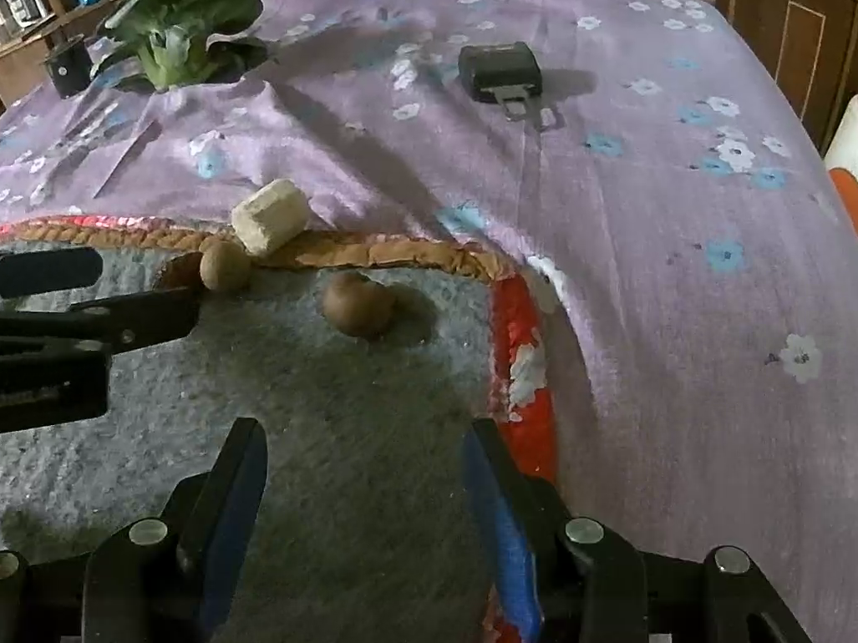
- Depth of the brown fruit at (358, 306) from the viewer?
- 0.186 m
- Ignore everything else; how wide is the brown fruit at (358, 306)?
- 0.027 m
